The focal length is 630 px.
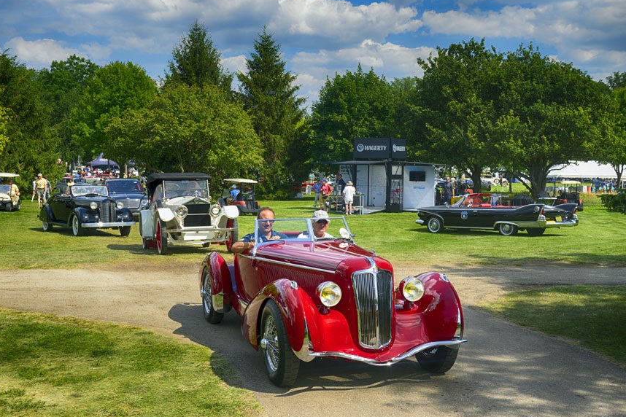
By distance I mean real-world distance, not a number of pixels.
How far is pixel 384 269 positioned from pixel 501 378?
1708 mm

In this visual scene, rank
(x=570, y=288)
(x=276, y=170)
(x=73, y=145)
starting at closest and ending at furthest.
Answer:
(x=570, y=288) < (x=276, y=170) < (x=73, y=145)

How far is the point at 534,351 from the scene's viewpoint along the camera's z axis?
7716 millimetres

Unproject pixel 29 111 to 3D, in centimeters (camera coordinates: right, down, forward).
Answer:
(-2244, -771, 4989)

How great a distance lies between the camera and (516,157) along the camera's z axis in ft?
129

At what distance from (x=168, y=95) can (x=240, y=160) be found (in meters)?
6.69

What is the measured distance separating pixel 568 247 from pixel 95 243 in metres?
14.7

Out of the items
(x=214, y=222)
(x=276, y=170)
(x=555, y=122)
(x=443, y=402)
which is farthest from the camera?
(x=276, y=170)

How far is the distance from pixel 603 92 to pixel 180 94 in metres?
28.8

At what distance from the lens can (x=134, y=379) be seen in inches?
254

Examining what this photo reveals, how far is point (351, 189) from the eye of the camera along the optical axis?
32406 millimetres

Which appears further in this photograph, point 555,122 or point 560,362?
point 555,122

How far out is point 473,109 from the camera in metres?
42.3

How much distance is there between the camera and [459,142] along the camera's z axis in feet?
134

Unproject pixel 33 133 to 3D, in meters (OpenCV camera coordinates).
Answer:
(-22.10, -5.92, 49.94)

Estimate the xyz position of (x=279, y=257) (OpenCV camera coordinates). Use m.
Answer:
(-0.41, 0.59, 7.61)

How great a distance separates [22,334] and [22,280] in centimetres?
496

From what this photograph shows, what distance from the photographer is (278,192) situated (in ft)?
187

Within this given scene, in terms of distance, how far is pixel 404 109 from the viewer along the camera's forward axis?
155ft

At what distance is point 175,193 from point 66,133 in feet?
198

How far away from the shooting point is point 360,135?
56835 millimetres

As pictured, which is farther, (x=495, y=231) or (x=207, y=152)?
(x=207, y=152)

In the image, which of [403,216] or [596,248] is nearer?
[596,248]
